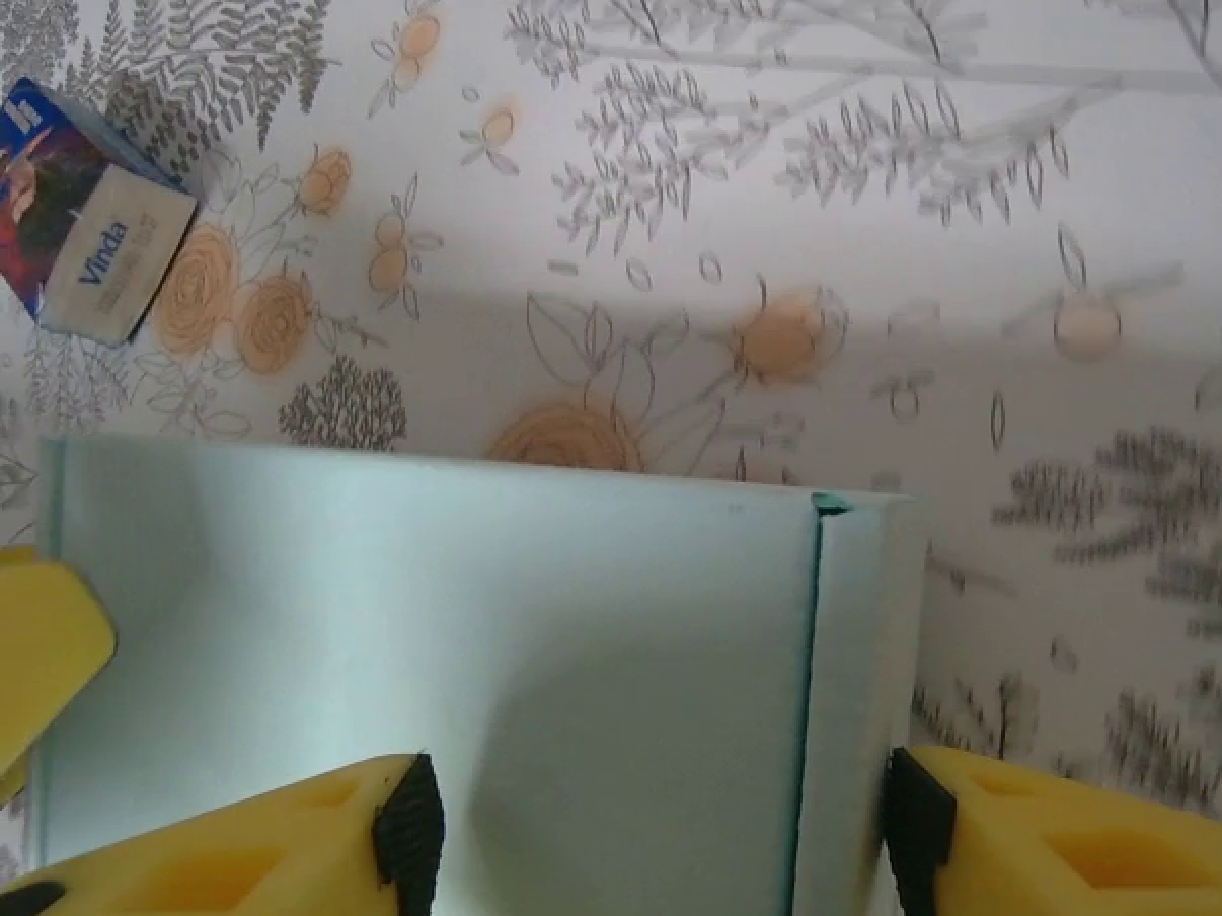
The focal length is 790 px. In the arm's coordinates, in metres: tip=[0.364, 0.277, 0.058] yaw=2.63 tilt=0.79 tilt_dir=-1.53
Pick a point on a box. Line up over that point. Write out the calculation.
Box: at (446, 649)
Spot straight below the gripper: (664, 787)
Offset right in the picture ≈ -0.027 m
Offset up in the picture ≈ 0.017 m
Picture right, in the arm's axes = (cos(yaw), sin(yaw)) = (cos(2.63), sin(2.63)) = (-0.872, 0.490)
Picture up, in the arm's axes = (-sin(yaw), cos(yaw)) = (-0.490, -0.872)
Move = offset right × picture right + offset up × picture up = -0.027 × (-0.872, 0.490) + 0.017 × (-0.490, -0.872) = (0.015, -0.028) m
Goal = tip + move = (0.364, 0.277) + (0.015, -0.028) = (0.379, 0.249) m
Distance to move = √(0.015² + (-0.028)²) = 0.032 m
Lined up before moving (within 0.02 m)? 0.032 ≥ 0.02, so no
